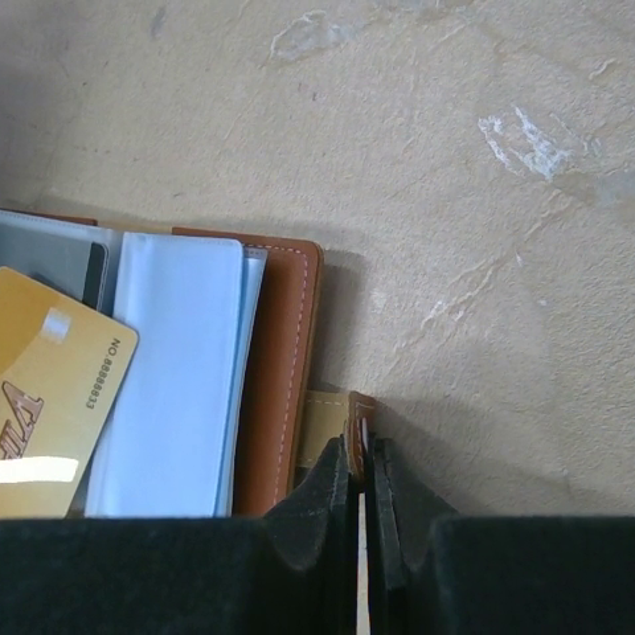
Question: Would packing the gold card at [46, 351] away shrink the tally of items left of the gripper in the camera's view?
Answer: yes

Question: With x growing to the right, is centre_x minus the gold card at [46, 351]'s x less than zero?
Answer: no

